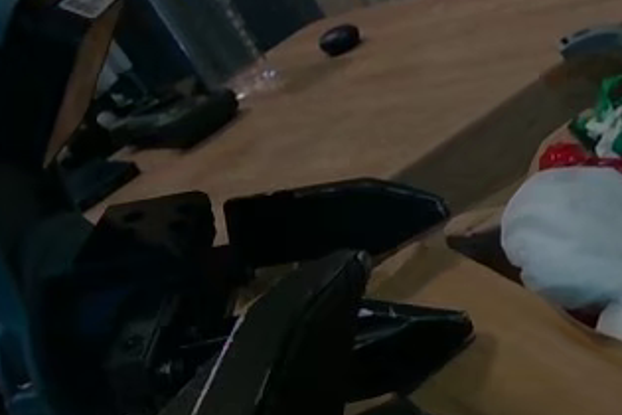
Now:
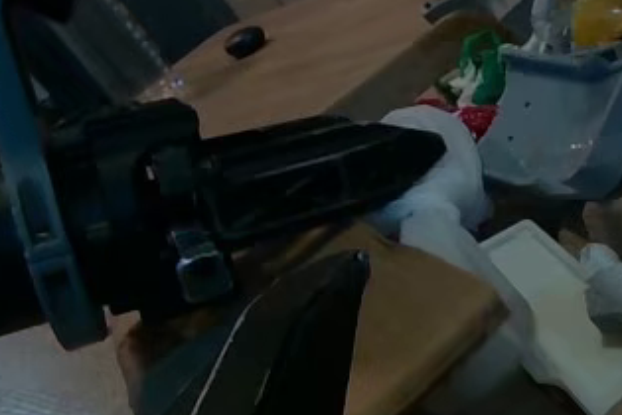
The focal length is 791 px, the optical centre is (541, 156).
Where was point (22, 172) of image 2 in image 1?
moved
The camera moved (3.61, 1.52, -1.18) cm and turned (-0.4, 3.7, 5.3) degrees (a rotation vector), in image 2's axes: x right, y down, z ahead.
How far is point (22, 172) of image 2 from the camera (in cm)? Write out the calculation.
Match in image 1: it moved, so can't triangulate
Depth by eye ≈ 17.8 cm
